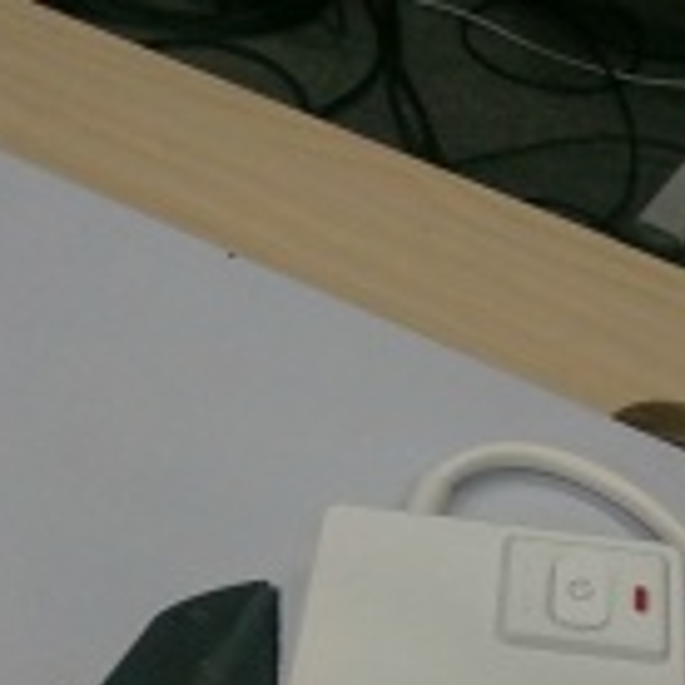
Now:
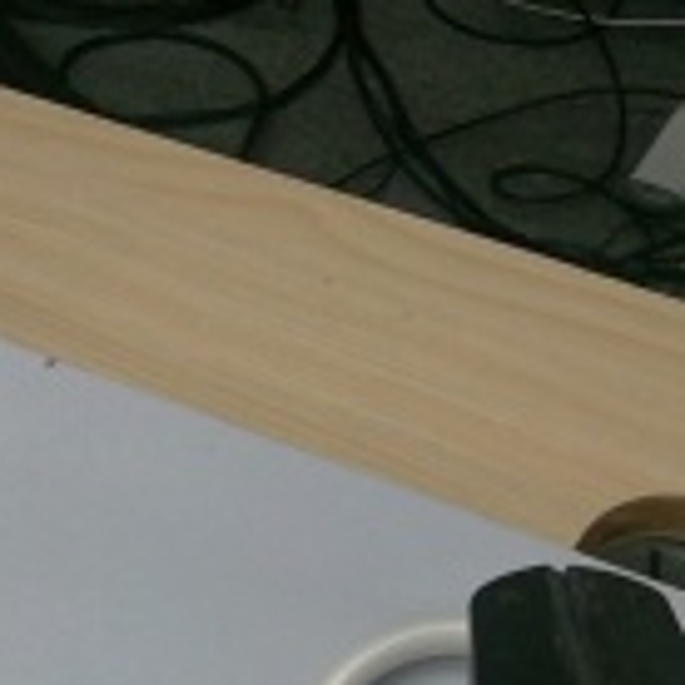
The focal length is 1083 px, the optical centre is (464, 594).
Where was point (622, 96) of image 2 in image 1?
[635, 146]
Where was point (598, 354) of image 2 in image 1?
[626, 301]
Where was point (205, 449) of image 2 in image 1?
[346, 324]
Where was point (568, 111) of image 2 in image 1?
[583, 154]
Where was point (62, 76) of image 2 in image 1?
hidden
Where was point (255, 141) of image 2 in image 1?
hidden
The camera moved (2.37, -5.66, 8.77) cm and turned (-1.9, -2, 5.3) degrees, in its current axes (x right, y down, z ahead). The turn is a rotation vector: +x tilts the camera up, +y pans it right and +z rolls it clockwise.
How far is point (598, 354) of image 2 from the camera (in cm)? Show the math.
Match in image 1: (626, 301)
Lens distortion: small
With the camera's turn undone = (626, 301) rotated by (1.9, 2, -5.3) degrees = (637, 245)
Shift in y = 245 - 354 = -109 px
Pixels from centre = 245 - 594 = -349 px
Depth = (focal length × move down - pixels from centre × move ahead) / shift = (1083 × (-5.66) - (-349) × 8.77) / (-109) = (-6129.78 - (-3060.73)) / (-109) = -3069.05 / (-109) = 28.2 cm
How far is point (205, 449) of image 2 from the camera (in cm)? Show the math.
Match in image 1: (346, 324)
Lens distortion: small
With the camera's turn undone = (346, 324) rotated by (1.9, 2, -5.3) degrees = (357, 297)
Shift in x = 357 - 205 = 152 px
Pixels from centre = 357 - 464 = -107 px
Depth = (focal length × move right - pixels from centre × move ahead) / shift = (1083 × 2.37 - (-107) × 8.77) / 152 = (2566.71 - (-938.39)) / 152 = 3505.1 / 152 = 23.1 cm
